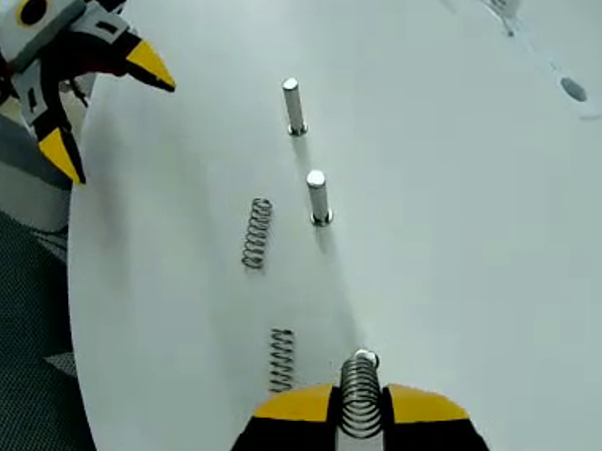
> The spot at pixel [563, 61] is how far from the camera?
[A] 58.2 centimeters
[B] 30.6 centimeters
[B]
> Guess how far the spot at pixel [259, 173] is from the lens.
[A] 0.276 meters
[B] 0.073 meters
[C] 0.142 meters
[A]
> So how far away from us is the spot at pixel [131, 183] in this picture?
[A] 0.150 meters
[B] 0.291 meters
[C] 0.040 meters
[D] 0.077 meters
[B]
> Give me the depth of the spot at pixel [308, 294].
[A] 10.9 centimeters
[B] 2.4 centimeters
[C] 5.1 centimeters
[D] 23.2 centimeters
[D]
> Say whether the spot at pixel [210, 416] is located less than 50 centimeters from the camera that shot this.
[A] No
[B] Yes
[B]
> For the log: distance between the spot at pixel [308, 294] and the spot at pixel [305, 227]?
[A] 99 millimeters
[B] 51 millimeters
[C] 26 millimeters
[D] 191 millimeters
[B]
